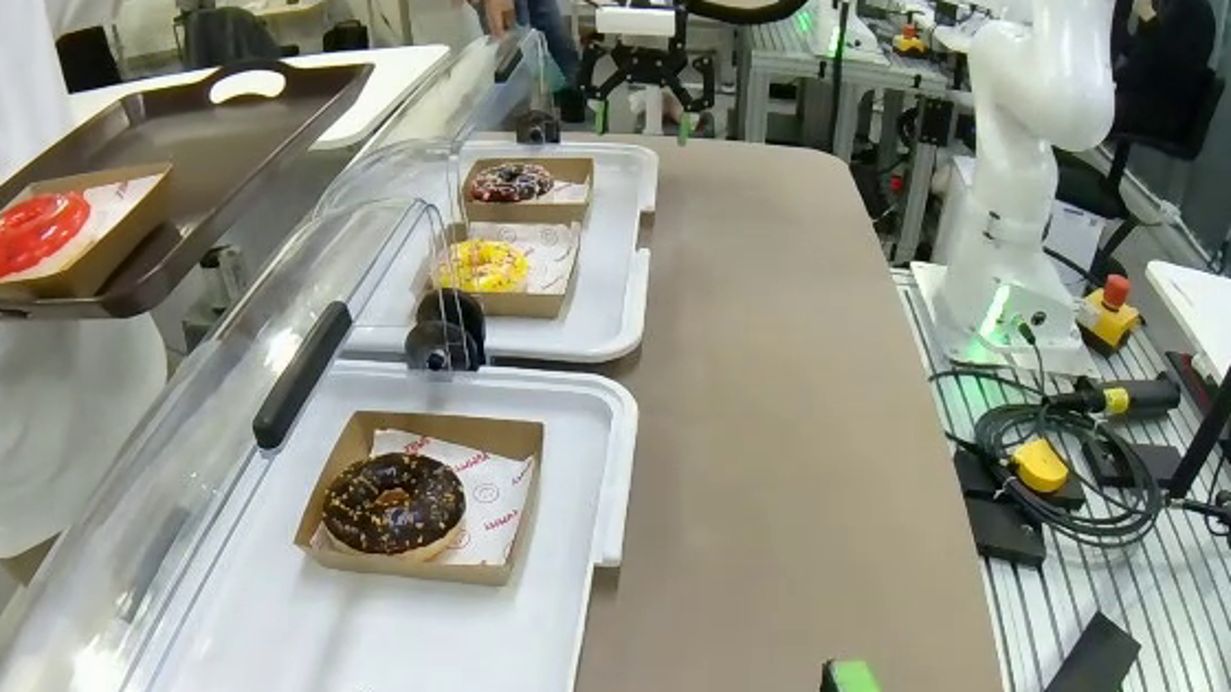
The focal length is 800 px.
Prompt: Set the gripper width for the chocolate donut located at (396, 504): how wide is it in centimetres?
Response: 9.0 cm.

